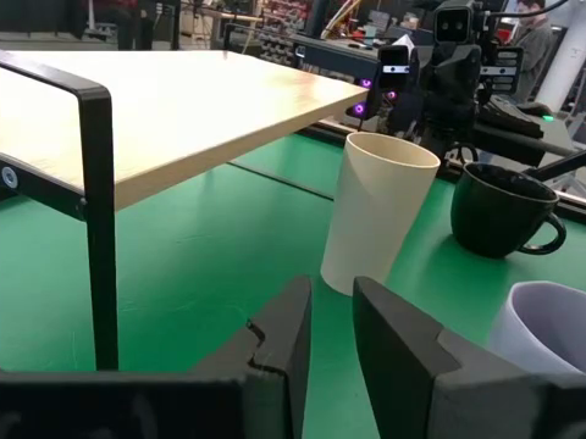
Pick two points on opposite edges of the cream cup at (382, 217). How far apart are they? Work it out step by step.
Real span ≈ 6.4 cm
Edge pixels: (334, 208), (412, 224)
Span in the image = √((412 − 334)² + (224 − 208)²) = 80 px
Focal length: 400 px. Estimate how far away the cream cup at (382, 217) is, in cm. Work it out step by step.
Distance = focal length × real span ÷ span in the image = 400 × 6.4 ÷ 80 = 32.0 cm
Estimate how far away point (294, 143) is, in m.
0.686
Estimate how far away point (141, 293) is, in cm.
30.2
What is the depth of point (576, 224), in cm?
62.2
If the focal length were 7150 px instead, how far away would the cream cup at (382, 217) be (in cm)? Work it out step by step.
Distance = focal length × real span ÷ span in the image = 7150 × 6.4 ÷ 80 = 572.0 cm
